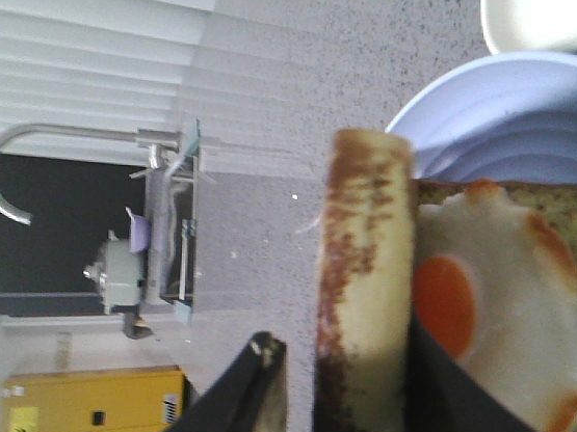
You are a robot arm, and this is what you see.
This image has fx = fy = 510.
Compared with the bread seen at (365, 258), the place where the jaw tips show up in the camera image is lower.
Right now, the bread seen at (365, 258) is 3.1 cm from the gripper tips.
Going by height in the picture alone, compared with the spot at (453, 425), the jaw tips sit higher.
